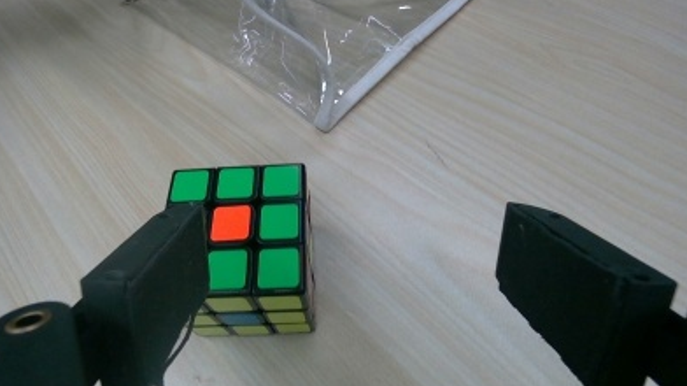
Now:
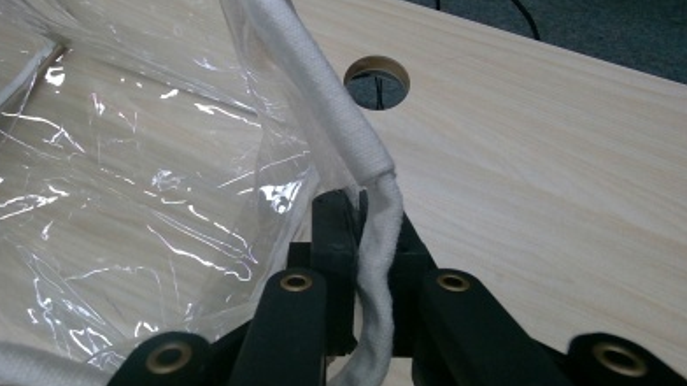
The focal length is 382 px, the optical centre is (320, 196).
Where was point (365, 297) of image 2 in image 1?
moved
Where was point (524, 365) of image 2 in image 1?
on the gripper
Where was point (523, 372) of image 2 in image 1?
on the gripper
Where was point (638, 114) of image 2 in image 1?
out of view
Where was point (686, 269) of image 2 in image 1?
out of view
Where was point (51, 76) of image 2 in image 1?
out of view
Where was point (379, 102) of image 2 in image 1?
out of view
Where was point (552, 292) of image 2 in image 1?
out of view
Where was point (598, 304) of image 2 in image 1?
out of view
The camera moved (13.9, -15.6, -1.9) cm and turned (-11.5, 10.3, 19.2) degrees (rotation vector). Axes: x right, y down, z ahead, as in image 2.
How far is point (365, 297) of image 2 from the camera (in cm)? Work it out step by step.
Same point in image 1: it moved, so can't triangulate
Depth by eye ≈ 7.8 cm
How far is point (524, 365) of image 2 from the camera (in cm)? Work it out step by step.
Same point in image 1: it moves with the camera, so can't triangulate
Depth by eye ≈ 5.2 cm
